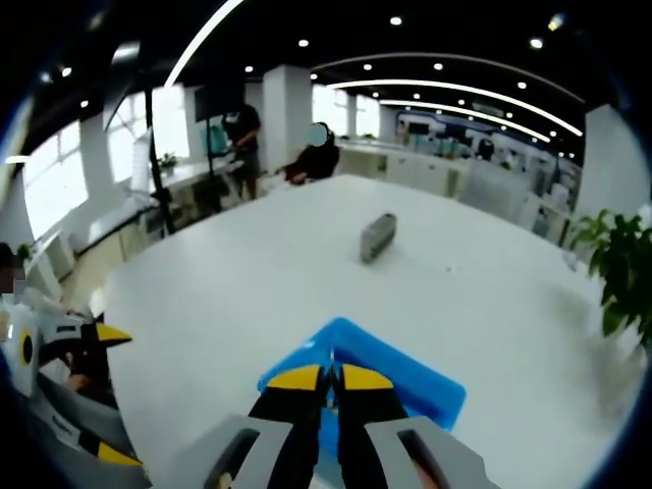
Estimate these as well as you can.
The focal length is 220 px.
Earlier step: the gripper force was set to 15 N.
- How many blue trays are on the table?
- One blue tray.
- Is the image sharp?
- No, it's rather blurry.
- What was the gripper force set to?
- The gripper force was set to 15 N.
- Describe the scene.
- A gripper with yellow tips is over a blue tray on a large white table, with a small grey object further back. A leafy plant is on the right and another yellow-tipped gripper is on the left. Behind the table is a bright open office with people, desks and windows.
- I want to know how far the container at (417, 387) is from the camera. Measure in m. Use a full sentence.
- Along the camera's viewing axis, the container at (417, 387) is 0.189 m out.
